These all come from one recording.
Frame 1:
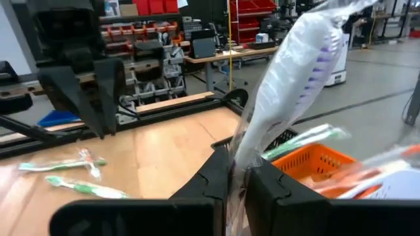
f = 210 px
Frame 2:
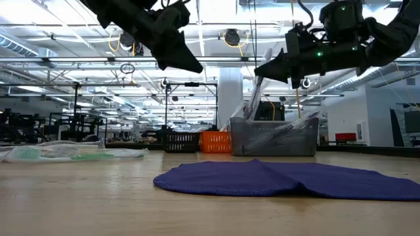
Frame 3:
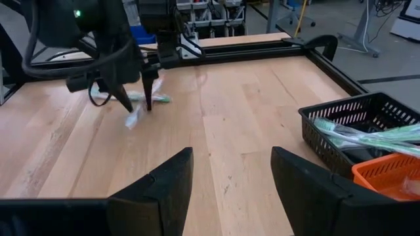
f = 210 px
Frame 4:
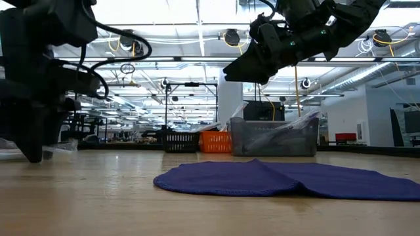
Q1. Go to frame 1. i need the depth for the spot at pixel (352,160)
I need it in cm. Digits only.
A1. 30.6

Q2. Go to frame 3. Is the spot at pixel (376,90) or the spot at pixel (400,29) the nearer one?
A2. spot at pixel (376,90)

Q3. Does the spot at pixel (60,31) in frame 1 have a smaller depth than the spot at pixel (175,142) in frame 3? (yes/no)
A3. yes

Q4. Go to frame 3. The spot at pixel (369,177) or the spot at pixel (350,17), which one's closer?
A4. spot at pixel (369,177)

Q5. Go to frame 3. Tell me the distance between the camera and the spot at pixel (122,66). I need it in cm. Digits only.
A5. 29.0

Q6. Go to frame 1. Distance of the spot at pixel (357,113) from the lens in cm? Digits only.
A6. 244.2

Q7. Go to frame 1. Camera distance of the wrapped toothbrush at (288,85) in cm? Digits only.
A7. 7.0

